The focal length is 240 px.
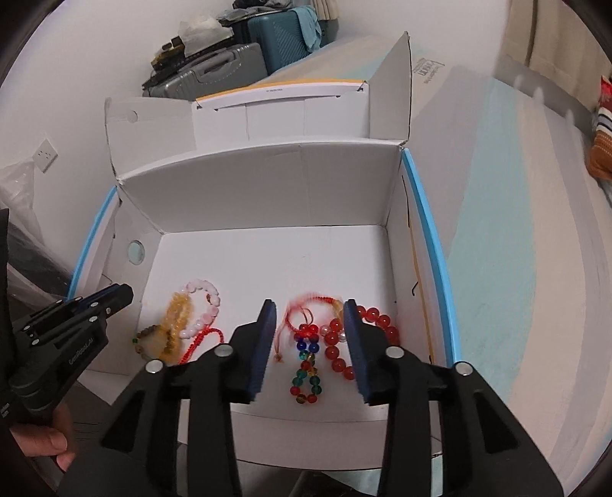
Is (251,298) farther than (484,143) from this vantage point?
No

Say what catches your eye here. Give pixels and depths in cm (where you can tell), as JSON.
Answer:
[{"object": "red cord bracelet", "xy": [301, 309]}, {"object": "open white cardboard box", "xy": [267, 190], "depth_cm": 24.1}, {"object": "yellow bead bracelet", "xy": [177, 317]}, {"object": "multicoloured bead string", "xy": [306, 366]}, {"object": "pink bead bracelet", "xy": [202, 301]}, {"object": "red bead bracelet", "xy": [340, 356]}]

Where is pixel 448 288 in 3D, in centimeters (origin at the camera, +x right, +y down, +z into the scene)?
(7.9, 2.3, 12.0)

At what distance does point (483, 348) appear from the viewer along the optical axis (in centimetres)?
19.0

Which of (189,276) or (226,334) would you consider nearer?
(226,334)

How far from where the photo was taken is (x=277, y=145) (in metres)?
0.20

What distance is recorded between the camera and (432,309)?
131 millimetres

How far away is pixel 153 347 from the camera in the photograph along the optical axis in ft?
0.73

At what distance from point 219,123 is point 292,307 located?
1.221 feet

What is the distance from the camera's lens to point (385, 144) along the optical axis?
18.6 centimetres

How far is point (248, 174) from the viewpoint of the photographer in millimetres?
223

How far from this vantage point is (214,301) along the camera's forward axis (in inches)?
9.75

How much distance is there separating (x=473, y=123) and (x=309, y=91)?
423 millimetres

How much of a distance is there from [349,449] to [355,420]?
3.6 centimetres

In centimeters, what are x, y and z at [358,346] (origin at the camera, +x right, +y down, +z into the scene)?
(1.8, 3.9, 8.7)

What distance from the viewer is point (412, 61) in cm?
64.3

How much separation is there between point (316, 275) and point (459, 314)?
16.8cm

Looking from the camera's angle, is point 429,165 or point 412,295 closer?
point 412,295
